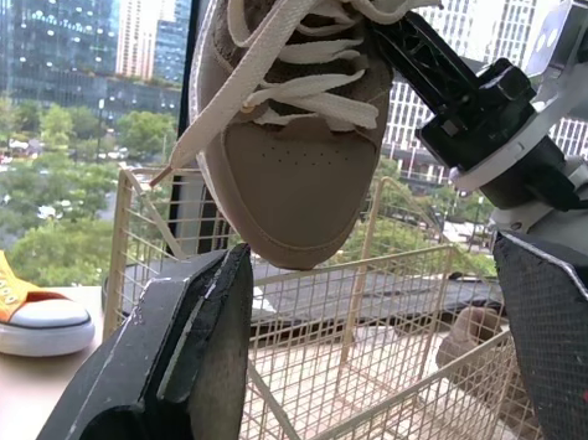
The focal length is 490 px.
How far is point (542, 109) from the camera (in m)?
0.23
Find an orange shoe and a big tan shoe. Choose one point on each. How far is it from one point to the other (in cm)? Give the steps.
Orange shoe: at (13, 316), depth ~ 45.0 cm
Big tan shoe: at (290, 84), depth ~ 19.8 cm
Offset across the image ~ 31.5 cm
Depth offset = 45.0 - 19.8 = 25.2 cm
Straight-line distance = sqrt(offset across the image**2 + depth offset**2) = sqrt(31.5**2 + 25.2**2) = 40.3 cm
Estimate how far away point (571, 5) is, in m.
0.23
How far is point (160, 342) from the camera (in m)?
0.06
